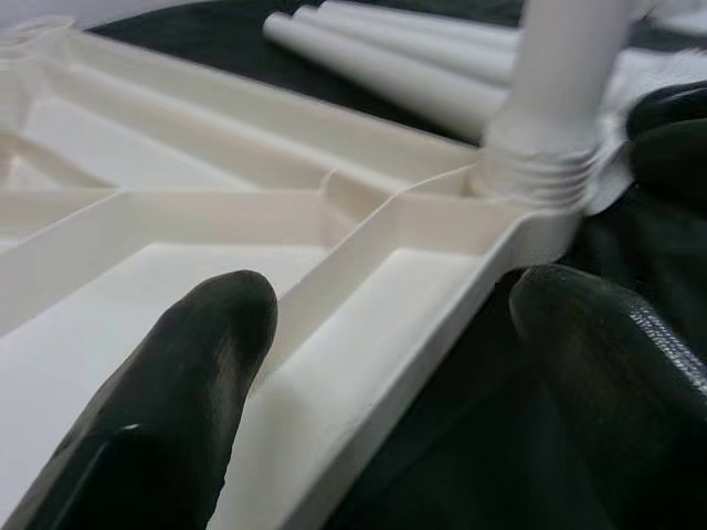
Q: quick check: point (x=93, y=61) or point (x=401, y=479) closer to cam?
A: point (x=401, y=479)
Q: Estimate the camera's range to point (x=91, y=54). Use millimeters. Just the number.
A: 346
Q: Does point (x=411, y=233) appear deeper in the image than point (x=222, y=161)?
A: no
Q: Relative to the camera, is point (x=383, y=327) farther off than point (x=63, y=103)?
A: no
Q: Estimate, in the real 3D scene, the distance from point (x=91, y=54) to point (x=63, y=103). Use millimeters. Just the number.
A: 49
